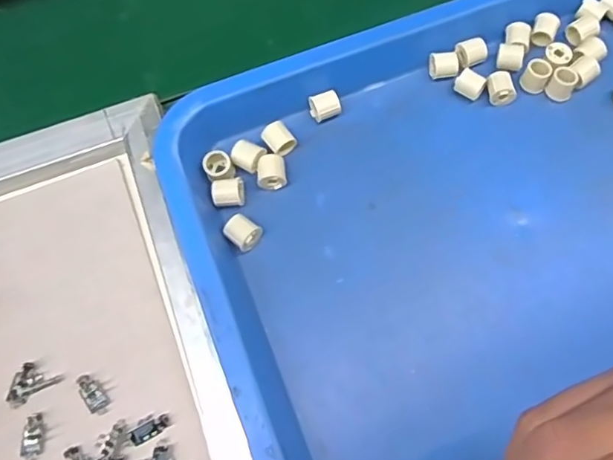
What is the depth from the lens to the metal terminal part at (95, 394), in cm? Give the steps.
Edges: (82, 374), (103, 412)
Actual span across the line of sight ≈ 2.7 cm
Span in pixels = sqrt((103 - 82)^2 + (412 - 374)^2) = 43 px
Focal length ≈ 570 px
Depth = focal length * actual span / span in pixels = 570 * 2.7 / 43 = 35.8 cm
